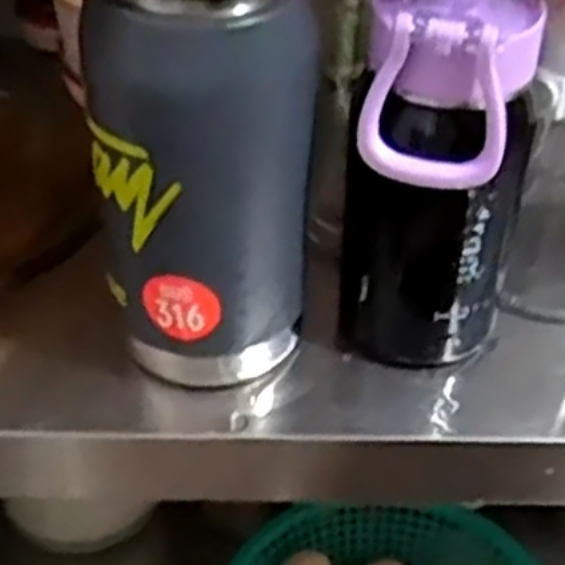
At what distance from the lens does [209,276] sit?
0.44m

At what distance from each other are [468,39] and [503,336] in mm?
181

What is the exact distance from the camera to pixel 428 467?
48.5 cm

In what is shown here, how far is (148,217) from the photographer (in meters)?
0.42

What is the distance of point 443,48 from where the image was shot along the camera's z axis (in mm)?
392

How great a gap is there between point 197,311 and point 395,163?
10.6 cm

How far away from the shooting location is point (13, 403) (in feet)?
1.73

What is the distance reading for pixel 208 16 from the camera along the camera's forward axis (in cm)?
38.8

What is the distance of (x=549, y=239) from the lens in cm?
55.0

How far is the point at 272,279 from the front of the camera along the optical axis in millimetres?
471

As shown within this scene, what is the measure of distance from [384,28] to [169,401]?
0.655 ft

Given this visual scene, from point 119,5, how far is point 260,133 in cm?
7.4

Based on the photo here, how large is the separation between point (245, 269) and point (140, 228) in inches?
2.04

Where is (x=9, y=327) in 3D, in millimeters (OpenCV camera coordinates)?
(-137, 23, 522)

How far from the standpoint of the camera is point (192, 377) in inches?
19.12

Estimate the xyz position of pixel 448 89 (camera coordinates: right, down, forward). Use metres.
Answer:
(0.065, -0.075, 0.409)

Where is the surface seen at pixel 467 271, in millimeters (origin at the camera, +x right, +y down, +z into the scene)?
(83, -5, 459)

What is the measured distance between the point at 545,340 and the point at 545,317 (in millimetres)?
14
